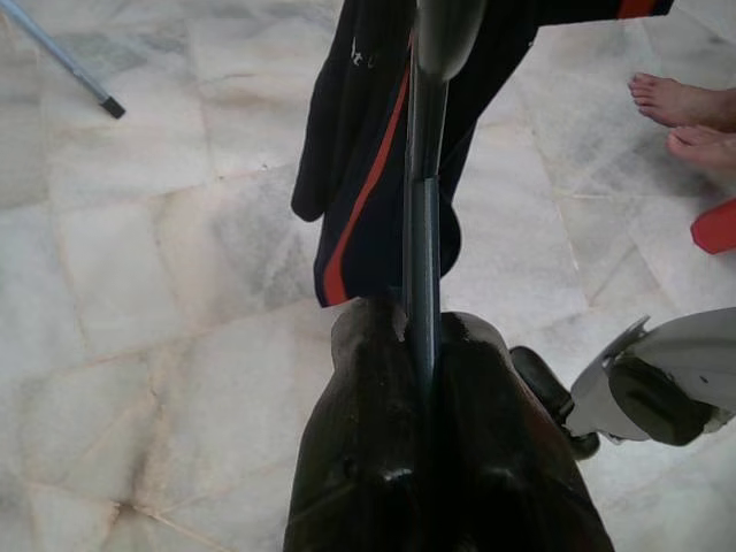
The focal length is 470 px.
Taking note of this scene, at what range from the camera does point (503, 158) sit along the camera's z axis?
0.87 meters

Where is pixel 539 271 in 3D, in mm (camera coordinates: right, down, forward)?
(291, -7, 810)

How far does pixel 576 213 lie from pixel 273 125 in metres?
0.57

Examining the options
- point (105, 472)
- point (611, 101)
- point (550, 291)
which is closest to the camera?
point (105, 472)

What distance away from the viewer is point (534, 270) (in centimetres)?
81.0

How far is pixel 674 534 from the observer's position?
703 mm

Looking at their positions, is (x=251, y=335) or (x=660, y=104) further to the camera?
(x=660, y=104)

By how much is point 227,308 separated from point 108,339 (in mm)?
185

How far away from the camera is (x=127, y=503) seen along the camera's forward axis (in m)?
0.67

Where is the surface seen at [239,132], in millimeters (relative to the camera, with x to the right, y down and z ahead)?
(-237, -257, 833)

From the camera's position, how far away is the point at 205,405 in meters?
0.71

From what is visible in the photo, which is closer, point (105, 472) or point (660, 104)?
point (105, 472)

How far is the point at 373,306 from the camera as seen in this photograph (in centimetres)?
8.6

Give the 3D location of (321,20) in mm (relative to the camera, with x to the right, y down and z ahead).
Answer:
(-100, -501, 909)

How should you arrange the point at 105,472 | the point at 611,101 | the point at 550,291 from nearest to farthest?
the point at 105,472 < the point at 550,291 < the point at 611,101

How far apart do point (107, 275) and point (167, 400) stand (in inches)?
8.92

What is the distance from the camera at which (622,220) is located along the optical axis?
855mm

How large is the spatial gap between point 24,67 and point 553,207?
0.99 metres

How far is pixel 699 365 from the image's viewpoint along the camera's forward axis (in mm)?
326

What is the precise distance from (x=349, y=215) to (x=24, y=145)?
2.657ft

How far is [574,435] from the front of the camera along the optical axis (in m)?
0.67

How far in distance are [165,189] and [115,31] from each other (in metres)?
0.35

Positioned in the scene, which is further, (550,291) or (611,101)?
(611,101)
